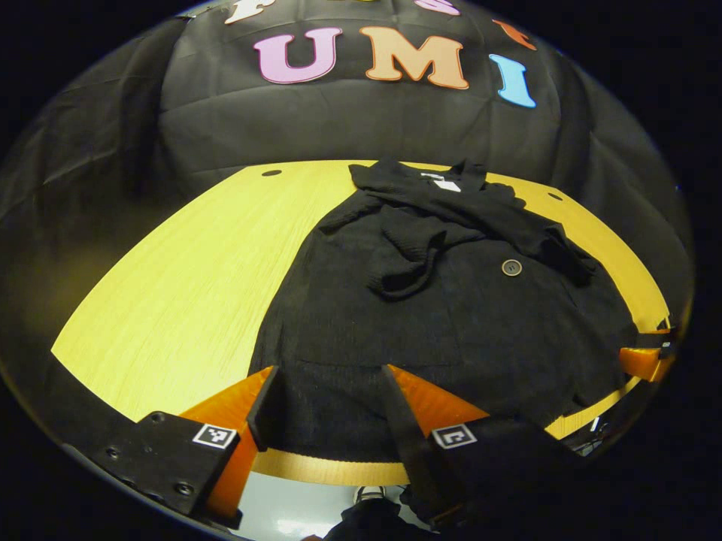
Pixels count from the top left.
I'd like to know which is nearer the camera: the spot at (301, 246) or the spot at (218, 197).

The spot at (301, 246).

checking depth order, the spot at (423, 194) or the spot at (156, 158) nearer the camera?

That's the spot at (423, 194).

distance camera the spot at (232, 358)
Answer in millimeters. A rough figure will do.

143 mm from the camera.

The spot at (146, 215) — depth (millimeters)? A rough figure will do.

Roughly 542 mm from the viewpoint.

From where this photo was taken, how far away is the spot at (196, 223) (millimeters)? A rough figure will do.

I'd say 319 mm.

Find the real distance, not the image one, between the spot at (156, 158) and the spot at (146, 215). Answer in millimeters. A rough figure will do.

About 277 mm apart.

